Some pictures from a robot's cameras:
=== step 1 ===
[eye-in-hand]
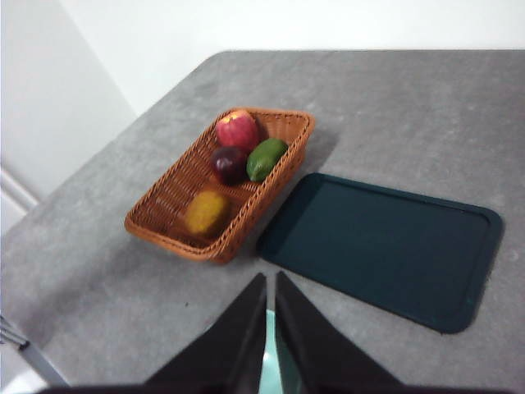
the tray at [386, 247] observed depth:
0.442m
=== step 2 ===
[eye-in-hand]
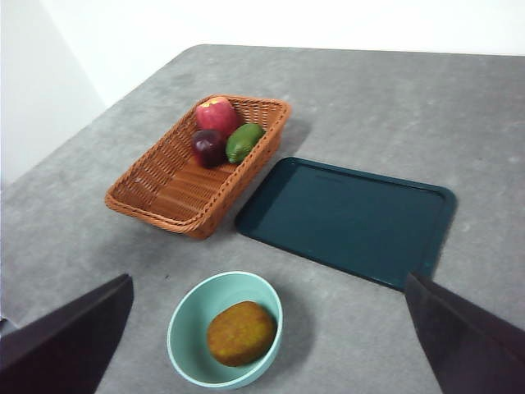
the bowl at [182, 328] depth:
0.398m
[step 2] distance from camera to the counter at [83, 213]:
0.633m
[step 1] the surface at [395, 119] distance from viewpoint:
0.597m
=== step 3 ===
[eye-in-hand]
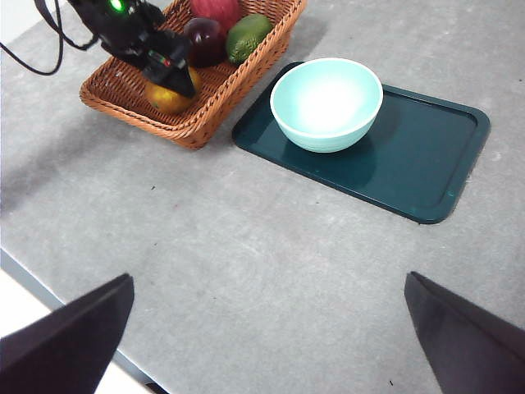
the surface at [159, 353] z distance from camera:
0.336m
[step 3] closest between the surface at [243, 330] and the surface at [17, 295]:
The surface at [243, 330]
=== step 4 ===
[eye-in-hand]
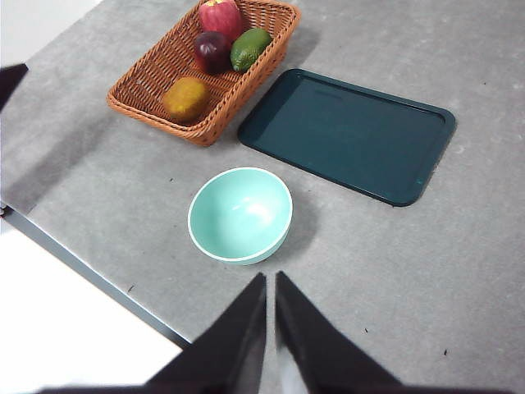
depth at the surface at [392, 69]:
0.559m
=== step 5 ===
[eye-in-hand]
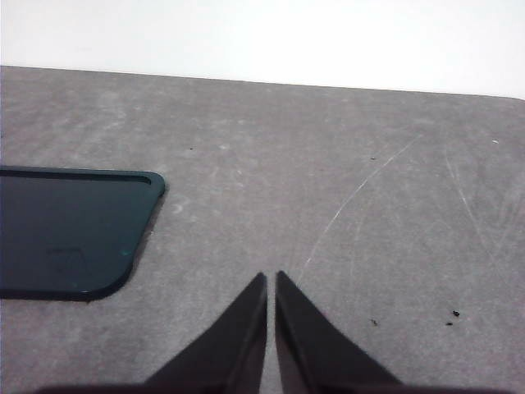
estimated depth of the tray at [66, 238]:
0.297m
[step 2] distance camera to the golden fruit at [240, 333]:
0.377m
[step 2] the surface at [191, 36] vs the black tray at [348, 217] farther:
The surface at [191, 36]
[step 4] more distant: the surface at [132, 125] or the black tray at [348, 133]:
The surface at [132, 125]
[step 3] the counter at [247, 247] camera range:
0.379m
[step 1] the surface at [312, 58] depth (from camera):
0.822m
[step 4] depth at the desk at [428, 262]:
0.400m
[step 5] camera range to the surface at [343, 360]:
0.073m
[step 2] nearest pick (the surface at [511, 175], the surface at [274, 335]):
The surface at [274, 335]
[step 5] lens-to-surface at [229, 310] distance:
0.095m
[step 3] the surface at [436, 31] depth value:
0.514m
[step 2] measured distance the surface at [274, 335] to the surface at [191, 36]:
0.900m
